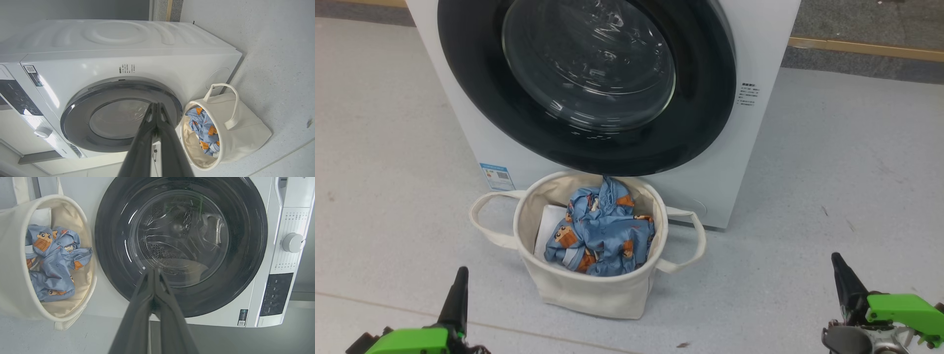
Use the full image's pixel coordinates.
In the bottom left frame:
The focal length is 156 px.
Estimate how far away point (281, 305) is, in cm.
47.5
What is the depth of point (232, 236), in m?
0.44
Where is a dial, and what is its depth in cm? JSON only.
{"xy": [292, 242], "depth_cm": 39.5}
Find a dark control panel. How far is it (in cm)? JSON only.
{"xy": [275, 293], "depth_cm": 46.3}
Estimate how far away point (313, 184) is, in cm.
36.4
